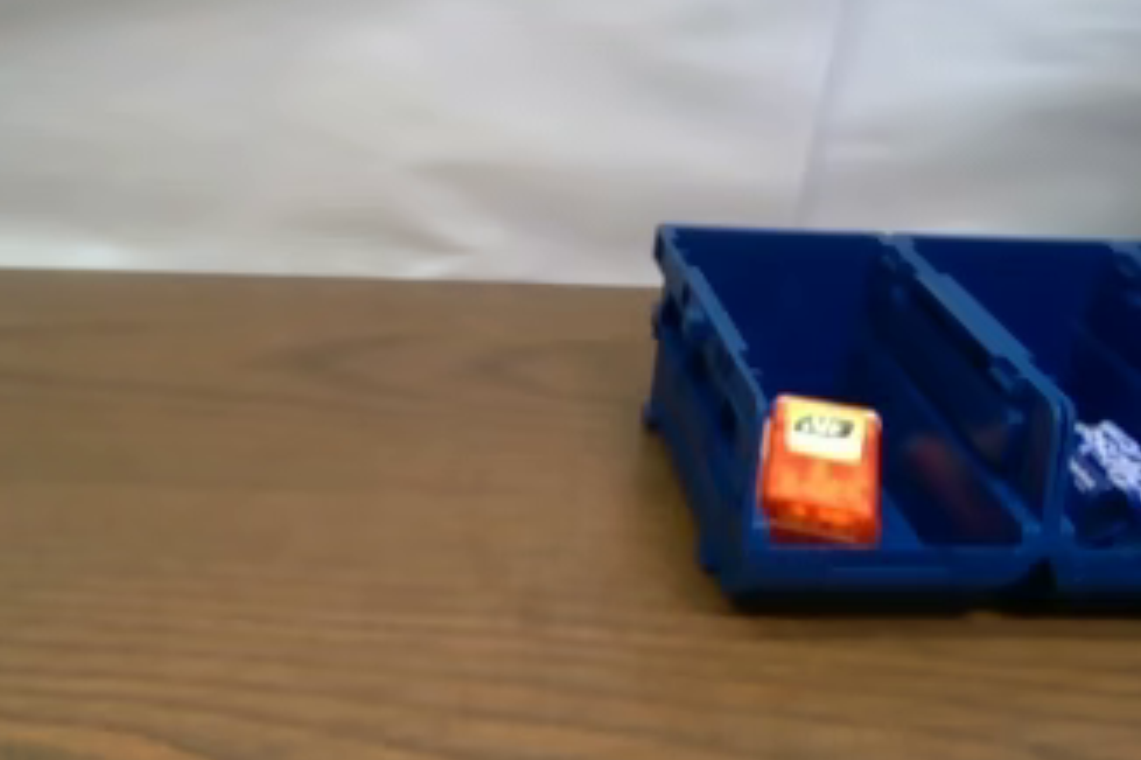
- the depth at the orange candy? Use meters. Digits only.
= 0.39
- Set the gripper width for the orange candy: how wide is it? Use meters. Digits only.
= 0.04
